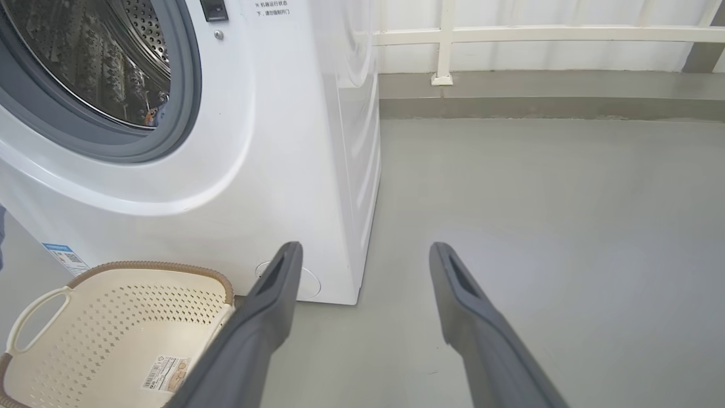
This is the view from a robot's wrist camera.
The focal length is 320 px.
> I'd like the distance from the camera to the point at <113, 280>. Measure in cm. Number only.
52
> I'd like the distance from the camera to the point at <187, 41>. Measure in cm. Number only.
31
> I'd like the distance from the camera to the label sticker at <166, 372>. Measure in cm. Number only.
51
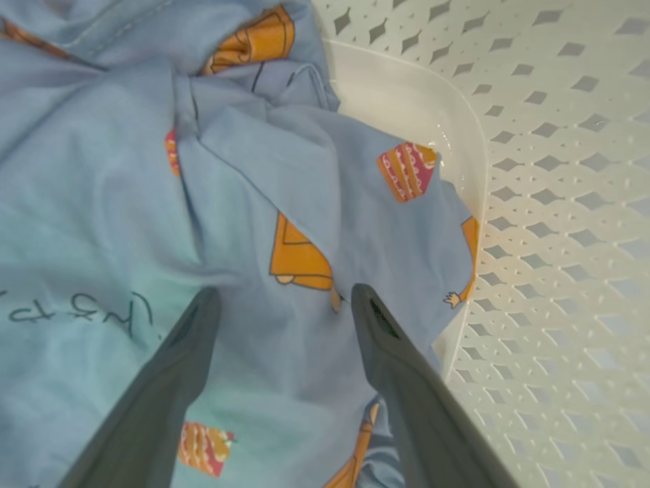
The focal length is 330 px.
> I'd like the distance from the camera to the crumpled clothes at <87, 202>. Measure in cm. Number only.
8
> I'd like the distance from the camera to the basket at <575, 202>. Measure in cm. Number only.
11
> I'd like the distance from the camera to the point at <636, 347>. Measure in cm. Number only.
10
